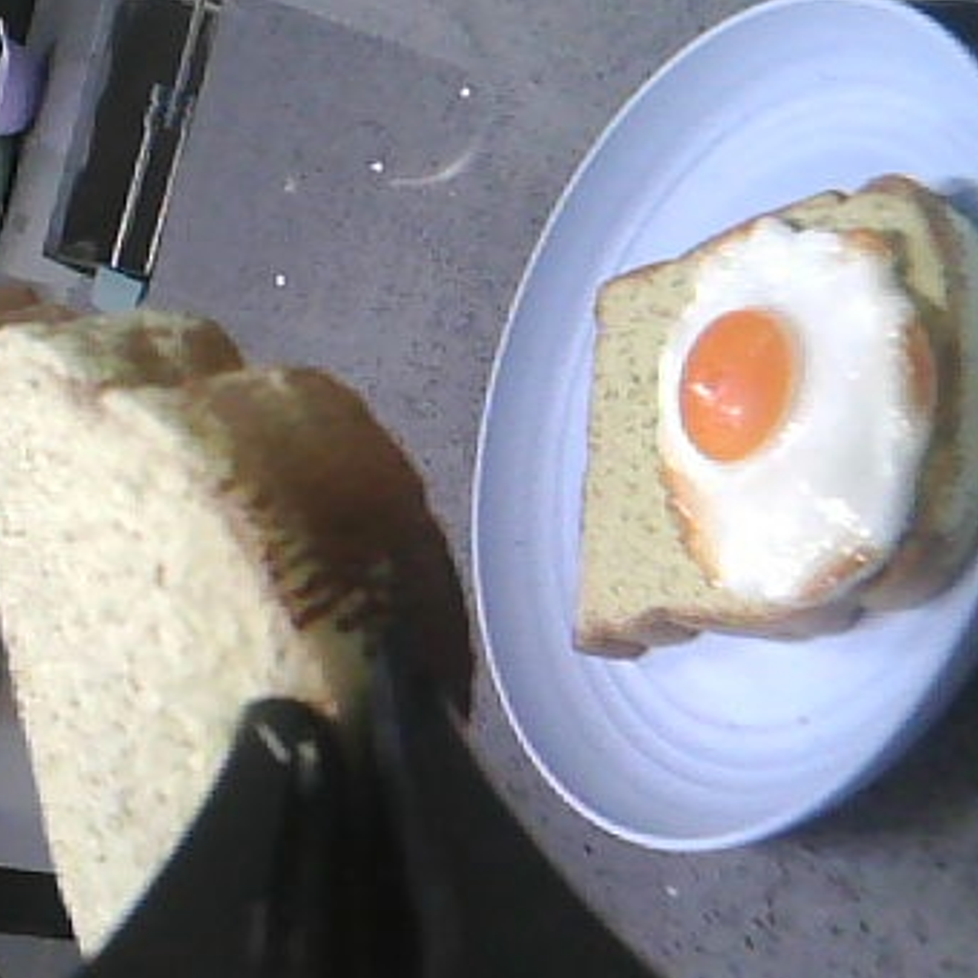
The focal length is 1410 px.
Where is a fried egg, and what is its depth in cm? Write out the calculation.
Location: (795, 375)
Opposite edges: (796, 231), (796, 605)
Apparent size = 605 - 231 = 374 px
Physical size ≈ 9.1 cm
Depth = focal length * physical size / apparent size = 1410 * 9.1 / 374 = 34.3 cm
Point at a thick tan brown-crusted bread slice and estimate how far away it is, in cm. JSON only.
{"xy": [648, 593], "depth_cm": 36.9}
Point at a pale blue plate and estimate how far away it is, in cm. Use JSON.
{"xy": [711, 743], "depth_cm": 36.5}
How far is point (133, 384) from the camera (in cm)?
13.7
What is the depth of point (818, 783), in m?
0.302
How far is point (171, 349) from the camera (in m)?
0.143
